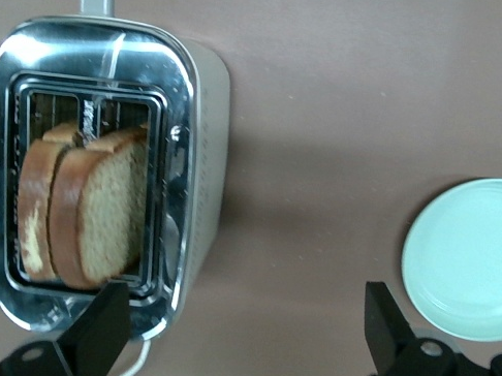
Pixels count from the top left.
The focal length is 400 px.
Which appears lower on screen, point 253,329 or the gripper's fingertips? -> point 253,329
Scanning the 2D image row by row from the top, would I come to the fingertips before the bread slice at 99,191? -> no
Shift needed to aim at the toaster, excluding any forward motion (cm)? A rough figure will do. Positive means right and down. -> [-11, -10]
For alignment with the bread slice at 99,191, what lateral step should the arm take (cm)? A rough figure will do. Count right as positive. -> -11
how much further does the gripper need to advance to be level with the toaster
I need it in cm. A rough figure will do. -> 12
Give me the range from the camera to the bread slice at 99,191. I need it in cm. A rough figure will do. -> 27
